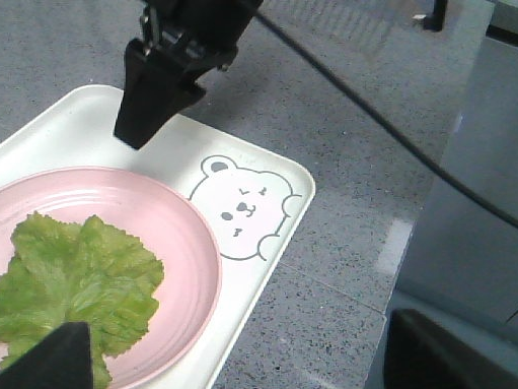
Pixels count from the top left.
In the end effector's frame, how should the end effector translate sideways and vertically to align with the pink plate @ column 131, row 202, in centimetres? left: 8.6; down: 7.3
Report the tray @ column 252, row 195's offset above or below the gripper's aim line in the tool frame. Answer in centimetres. down: 7.5
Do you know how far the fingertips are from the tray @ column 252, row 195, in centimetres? 34.4
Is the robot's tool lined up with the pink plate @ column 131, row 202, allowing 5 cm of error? nope
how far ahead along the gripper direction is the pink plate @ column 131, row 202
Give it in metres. 0.313
